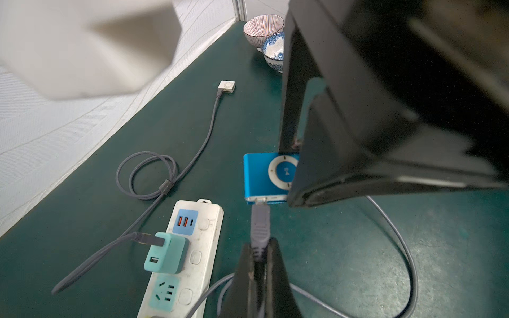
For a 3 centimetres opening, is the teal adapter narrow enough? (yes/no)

No

